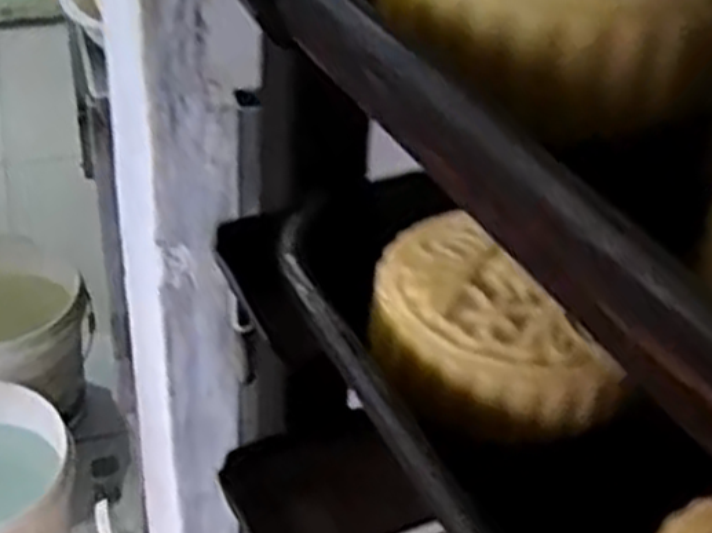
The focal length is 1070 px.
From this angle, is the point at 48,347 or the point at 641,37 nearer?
the point at 641,37

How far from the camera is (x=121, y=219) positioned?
1.01 metres

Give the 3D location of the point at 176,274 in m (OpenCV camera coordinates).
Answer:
(-0.112, 0.005, 0.666)

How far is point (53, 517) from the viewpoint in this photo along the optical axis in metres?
1.29

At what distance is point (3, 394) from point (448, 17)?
138.4 centimetres

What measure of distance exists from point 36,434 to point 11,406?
0.174ft

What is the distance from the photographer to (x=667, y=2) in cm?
17.6

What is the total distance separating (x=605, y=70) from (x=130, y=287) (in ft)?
3.00

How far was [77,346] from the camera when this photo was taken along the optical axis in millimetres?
1605

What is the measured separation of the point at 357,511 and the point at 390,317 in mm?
118

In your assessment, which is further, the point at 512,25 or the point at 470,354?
the point at 470,354

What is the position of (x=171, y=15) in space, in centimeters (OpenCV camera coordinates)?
(-9.9, -13.4, 56.6)

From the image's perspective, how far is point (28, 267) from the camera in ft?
5.24

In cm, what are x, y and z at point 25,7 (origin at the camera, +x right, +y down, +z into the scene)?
(-83.2, -65.2, 264.3)

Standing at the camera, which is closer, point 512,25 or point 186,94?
point 512,25

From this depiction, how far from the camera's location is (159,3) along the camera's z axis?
558 millimetres

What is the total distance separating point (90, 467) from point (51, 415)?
7.53 inches

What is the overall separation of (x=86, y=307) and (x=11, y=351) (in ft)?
0.52

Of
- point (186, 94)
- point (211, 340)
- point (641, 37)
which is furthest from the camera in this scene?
point (211, 340)

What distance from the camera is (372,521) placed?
357 millimetres

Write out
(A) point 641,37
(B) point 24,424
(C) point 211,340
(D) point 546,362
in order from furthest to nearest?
(B) point 24,424, (C) point 211,340, (D) point 546,362, (A) point 641,37

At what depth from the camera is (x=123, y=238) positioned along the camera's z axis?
102.8 cm

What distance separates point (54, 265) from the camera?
1.60 metres
